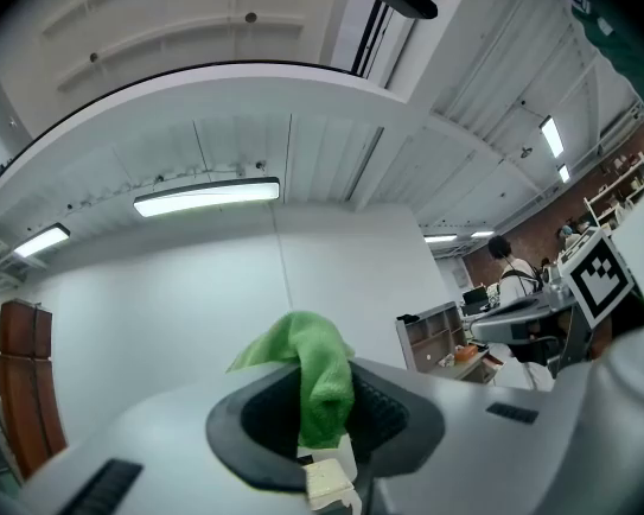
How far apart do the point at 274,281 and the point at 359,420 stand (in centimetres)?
158.1

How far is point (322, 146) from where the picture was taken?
1.473 m

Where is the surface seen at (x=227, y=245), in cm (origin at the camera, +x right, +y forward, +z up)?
(-93.2, 163.9, 13.3)

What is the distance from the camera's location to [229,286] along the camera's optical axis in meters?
1.470

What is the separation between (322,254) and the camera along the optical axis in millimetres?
1817

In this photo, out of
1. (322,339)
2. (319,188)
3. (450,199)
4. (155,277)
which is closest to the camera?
(322,339)

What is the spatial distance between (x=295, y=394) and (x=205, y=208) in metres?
2.157

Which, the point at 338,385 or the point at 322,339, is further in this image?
the point at 322,339

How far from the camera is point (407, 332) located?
1529 millimetres

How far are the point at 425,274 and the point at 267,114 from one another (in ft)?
7.473

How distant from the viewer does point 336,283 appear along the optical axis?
5.622ft

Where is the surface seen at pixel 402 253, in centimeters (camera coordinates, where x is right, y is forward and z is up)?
(98.0, 208.1, 5.9)

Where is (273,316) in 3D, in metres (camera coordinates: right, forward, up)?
(-0.417, 1.447, -0.502)

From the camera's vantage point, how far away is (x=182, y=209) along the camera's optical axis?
46.60 inches

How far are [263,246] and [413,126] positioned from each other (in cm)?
169.8

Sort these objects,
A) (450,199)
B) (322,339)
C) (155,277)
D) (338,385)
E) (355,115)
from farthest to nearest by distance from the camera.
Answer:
(450,199), (155,277), (355,115), (322,339), (338,385)

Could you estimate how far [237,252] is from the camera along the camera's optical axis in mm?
1630

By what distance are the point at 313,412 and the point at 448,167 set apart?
9.354 feet

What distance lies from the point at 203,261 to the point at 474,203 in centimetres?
459.4

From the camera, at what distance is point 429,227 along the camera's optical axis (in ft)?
11.558

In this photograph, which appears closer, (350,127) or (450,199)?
(350,127)

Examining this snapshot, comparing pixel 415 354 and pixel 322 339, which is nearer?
pixel 322 339

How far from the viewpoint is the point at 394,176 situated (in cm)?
200.8
